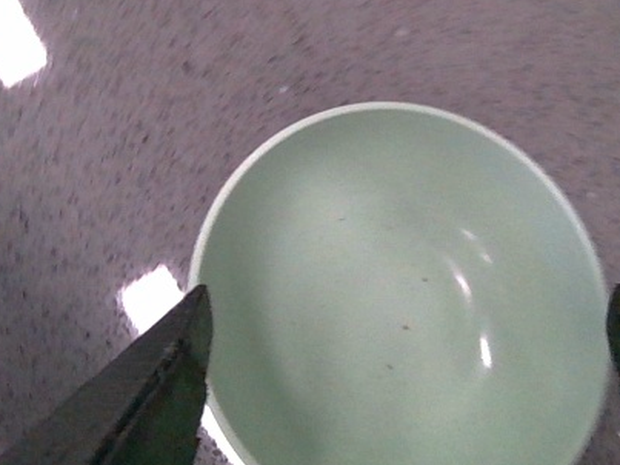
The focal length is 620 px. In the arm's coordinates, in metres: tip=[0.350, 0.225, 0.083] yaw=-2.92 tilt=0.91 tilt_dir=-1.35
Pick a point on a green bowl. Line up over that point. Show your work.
Green bowl: at (402, 310)
Where the gripper would land: (364, 363)
Offset right in the image ≈ 0.015 m
Offset up in the image ≈ 0.020 m
Image right, in the arm's axes = (cos(yaw), sin(yaw)) = (cos(-2.92), sin(-2.92)) = (-0.976, -0.220)
Image up, in the arm's axes = (-sin(yaw), cos(yaw)) = (0.220, -0.976)
Move = offset right × image right + offset up × image up = 0.015 × (-0.976, -0.220) + 0.020 × (0.220, -0.976) = (-0.010, -0.023) m
Target = tip + move = (0.350, 0.225) + (-0.010, -0.023) = (0.340, 0.202) m
Distance to move = √((-0.010)² + (-0.023)²) = 0.025 m
Lined up already (within 0.02 m)? 0.025 ≥ 0.02, so no
